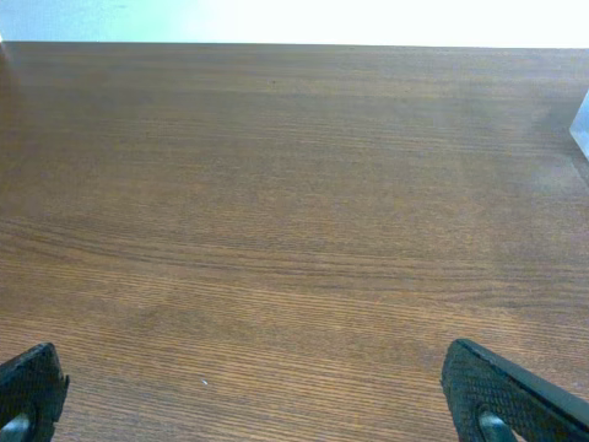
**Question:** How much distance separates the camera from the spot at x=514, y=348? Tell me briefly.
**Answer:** The depth of the spot at x=514, y=348 is 250 millimeters.

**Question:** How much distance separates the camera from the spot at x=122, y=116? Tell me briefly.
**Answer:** The depth of the spot at x=122, y=116 is 442 millimeters.

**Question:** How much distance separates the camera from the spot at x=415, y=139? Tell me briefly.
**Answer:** The depth of the spot at x=415, y=139 is 406 millimeters.

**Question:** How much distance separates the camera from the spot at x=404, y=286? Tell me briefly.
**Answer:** The depth of the spot at x=404, y=286 is 280 millimeters.

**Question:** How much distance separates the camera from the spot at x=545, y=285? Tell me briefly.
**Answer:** The depth of the spot at x=545, y=285 is 283 millimeters.

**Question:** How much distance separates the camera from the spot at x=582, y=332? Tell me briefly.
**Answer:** The depth of the spot at x=582, y=332 is 258 millimeters.

